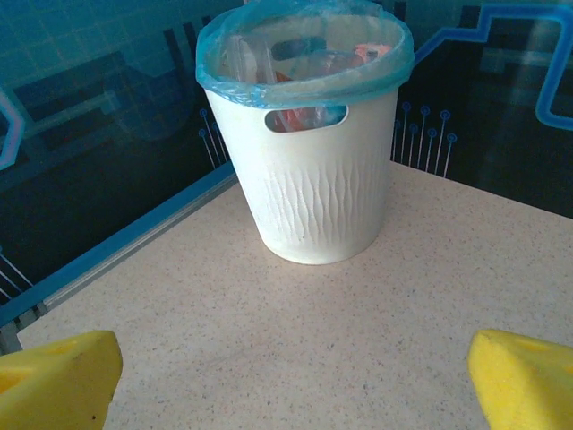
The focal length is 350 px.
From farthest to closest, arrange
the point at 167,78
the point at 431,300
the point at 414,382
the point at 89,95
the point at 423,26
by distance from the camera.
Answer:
1. the point at 167,78
2. the point at 89,95
3. the point at 423,26
4. the point at 431,300
5. the point at 414,382

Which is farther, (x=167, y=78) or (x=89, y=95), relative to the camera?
(x=167, y=78)

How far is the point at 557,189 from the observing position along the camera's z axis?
542mm

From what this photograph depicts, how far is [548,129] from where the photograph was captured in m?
0.51

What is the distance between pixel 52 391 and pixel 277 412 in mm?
382

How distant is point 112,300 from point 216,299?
0.18 metres

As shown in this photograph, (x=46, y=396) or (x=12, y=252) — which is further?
(x=12, y=252)

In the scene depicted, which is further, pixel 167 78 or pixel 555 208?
pixel 167 78

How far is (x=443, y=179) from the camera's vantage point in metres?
0.67

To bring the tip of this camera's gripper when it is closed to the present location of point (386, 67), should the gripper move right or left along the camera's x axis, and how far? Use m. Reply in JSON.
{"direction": "right", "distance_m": 0.101}

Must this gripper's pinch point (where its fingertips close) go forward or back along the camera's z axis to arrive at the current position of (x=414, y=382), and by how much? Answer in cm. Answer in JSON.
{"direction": "forward", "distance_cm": 31.1}

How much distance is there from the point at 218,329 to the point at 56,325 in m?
0.27

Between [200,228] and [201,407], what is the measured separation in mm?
329

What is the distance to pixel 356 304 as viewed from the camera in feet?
1.62

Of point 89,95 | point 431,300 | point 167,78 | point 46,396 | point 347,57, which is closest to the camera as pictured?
point 46,396

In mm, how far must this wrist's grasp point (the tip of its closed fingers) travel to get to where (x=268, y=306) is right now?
430

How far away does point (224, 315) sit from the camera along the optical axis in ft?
1.68

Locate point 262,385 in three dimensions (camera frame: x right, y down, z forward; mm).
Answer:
(-31, 204, 426)

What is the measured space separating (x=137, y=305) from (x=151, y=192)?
27.4 cm

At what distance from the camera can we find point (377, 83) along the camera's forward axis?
358 mm

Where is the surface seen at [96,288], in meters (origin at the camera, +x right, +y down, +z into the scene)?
(-0.323, 0.119, 0.587)

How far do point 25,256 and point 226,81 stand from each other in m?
0.51

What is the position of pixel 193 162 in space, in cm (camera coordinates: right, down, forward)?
(-21.1, -12.6, 78.6)

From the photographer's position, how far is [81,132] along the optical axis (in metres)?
0.60

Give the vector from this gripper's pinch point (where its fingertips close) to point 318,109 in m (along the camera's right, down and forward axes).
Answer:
(0.030, -0.146, 0.265)

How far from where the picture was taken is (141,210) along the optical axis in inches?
29.02

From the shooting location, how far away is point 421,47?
22.36 inches
